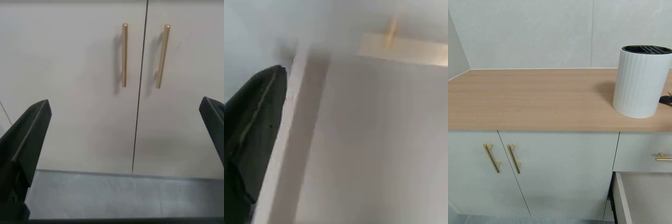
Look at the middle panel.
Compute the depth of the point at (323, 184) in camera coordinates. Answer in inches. 23.1
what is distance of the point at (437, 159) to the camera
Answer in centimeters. 56.6
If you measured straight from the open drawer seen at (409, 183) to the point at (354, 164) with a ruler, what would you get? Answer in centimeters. 9.5
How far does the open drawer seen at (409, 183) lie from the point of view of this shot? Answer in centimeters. 56.7
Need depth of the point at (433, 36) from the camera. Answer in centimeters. 32.0
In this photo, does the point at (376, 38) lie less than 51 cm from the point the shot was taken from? yes
